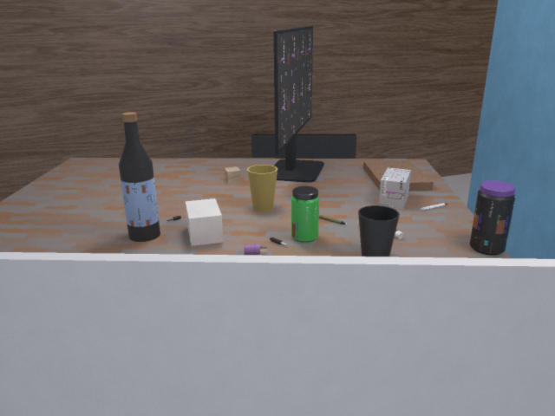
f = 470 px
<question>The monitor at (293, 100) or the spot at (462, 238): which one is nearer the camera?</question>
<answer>The spot at (462, 238)</answer>
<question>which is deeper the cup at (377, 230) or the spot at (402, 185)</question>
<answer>The spot at (402, 185)</answer>
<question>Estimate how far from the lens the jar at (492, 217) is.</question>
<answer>102.0cm</answer>
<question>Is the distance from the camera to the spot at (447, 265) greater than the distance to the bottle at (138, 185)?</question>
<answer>No</answer>
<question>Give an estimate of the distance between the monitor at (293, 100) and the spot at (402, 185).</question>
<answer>44.9cm</answer>
